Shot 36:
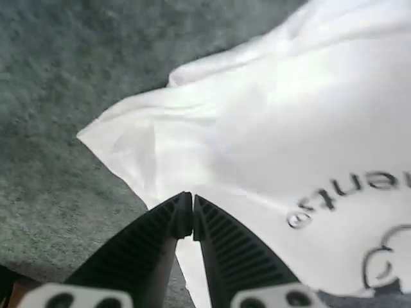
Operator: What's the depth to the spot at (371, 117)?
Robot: I'd say 12.5 centimetres.
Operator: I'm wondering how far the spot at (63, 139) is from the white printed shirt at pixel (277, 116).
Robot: They're about 10.7 centimetres apart.
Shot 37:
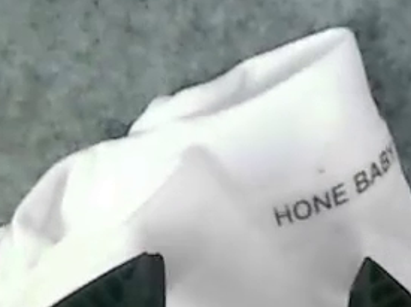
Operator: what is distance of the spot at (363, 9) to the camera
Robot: I'd say 13.2 centimetres.
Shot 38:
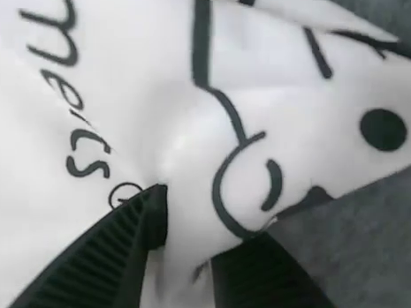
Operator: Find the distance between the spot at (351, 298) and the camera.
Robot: Roughly 19.9 centimetres.
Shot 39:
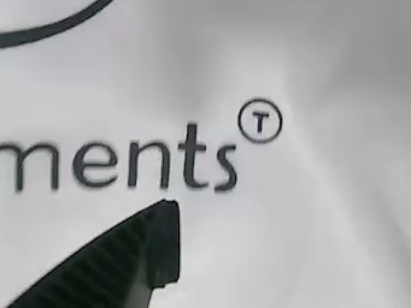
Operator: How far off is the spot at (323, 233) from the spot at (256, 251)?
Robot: That's roughly 2.1 centimetres.
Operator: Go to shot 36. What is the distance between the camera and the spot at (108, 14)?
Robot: Somewhere near 11.0 centimetres.
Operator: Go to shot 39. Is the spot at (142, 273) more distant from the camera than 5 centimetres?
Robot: Yes.
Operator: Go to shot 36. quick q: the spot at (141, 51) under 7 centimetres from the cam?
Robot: No.
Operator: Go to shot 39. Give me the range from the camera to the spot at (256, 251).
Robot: Depth: 16.2 centimetres.
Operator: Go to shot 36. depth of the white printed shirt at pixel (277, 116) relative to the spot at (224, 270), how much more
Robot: The white printed shirt at pixel (277, 116) sits 4.3 centimetres further back.
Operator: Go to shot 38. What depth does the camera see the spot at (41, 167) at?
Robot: About 14.5 centimetres.
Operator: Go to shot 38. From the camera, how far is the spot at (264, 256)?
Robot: Its depth is about 10.1 centimetres.
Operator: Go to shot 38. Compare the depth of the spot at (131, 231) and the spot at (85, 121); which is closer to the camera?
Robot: Should be the spot at (131, 231).
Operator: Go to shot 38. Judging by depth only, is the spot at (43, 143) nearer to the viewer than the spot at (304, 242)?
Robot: Yes.
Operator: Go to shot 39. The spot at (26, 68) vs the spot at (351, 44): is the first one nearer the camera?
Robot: No.
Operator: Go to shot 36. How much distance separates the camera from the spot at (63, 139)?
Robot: Around 14.8 centimetres.
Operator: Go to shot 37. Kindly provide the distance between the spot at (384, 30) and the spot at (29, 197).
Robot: Straight line: 8.0 centimetres.
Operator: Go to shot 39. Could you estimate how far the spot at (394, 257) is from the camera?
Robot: 16.1 centimetres, roughly.
